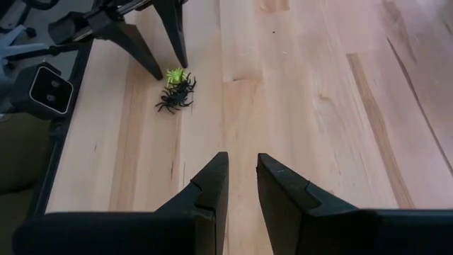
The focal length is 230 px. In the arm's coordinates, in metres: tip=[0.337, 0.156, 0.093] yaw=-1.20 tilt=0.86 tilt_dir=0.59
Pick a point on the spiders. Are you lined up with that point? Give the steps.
Spiders: pixel (177, 95)
Spot straight below the gripper: (266, 201)
Error right in the image ≈ -0.087 m
Error up in the image ≈ 0.113 m
Image right, in the arm's axes = (cos(yaw), sin(yaw)) = (cos(-1.20), sin(-1.20)) = (0.362, -0.932)
Image up, in the arm's axes = (-sin(yaw), cos(yaw)) = (0.932, 0.362)
Move = error right × image right + error up × image up = -0.087 × (0.362, -0.932) + 0.113 × (0.932, 0.362) = (0.074, 0.122) m
New position = tip + move = (0.337, 0.156) + (0.074, 0.122) = (0.411, 0.278) m
Distance to move = √(0.074² + 0.122²) = 0.143 m
Lined up (within 0.02 m)? 0.143 ≥ 0.02, so no
